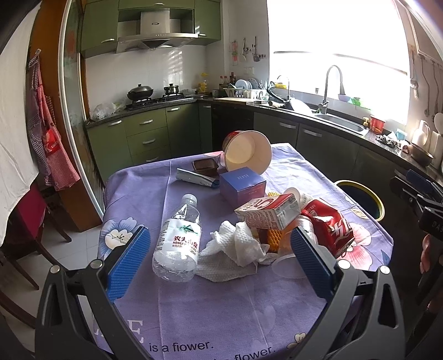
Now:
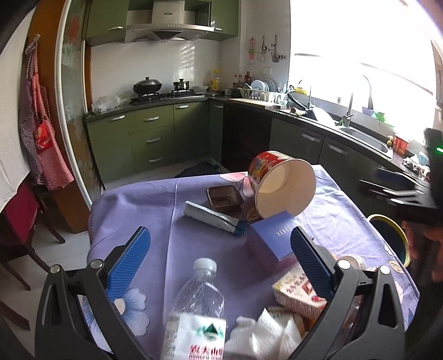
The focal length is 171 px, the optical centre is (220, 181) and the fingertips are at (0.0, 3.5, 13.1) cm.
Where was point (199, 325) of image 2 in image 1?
[181, 225]
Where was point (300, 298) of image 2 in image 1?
[250, 210]
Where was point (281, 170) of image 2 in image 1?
[246, 144]
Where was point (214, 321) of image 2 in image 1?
[192, 224]
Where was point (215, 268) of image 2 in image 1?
[196, 199]
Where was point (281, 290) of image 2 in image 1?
[239, 210]
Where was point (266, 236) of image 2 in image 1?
[229, 179]
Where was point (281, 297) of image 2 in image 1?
[241, 216]
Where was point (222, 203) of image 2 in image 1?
[203, 169]
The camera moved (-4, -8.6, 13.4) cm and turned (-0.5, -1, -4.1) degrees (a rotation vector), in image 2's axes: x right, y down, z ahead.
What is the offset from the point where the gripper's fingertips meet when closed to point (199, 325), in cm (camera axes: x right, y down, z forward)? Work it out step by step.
Same point in image 1: (181, 225)
Lens distortion: too large to triangulate
Depth by eye ~ 12.8 cm
Right of the camera ~ -2.1 cm
Down from the camera ~ 14.8 cm
From the fingertips = (right, down, depth) - fingertips = (-2.1, 14.8, 12.8) - (0.0, 3.5, 13.1) = (-2.1, 11.3, -0.3) cm
If I closed now, would that point be between the fingertips? no
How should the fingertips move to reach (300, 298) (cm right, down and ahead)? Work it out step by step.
Same point in image 1: (250, 210)
Lens distortion: too large to triangulate
Depth by eye ~ 15.5 cm
Right of the camera ~ 9.8 cm
Down from the camera ~ 14.2 cm
From the fingertips = (right, down, depth) - fingertips = (9.8, 14.2, 15.5) - (0.0, 3.5, 13.1) = (9.8, 10.7, 2.4) cm
If I closed now, would that point be between the fingertips? no
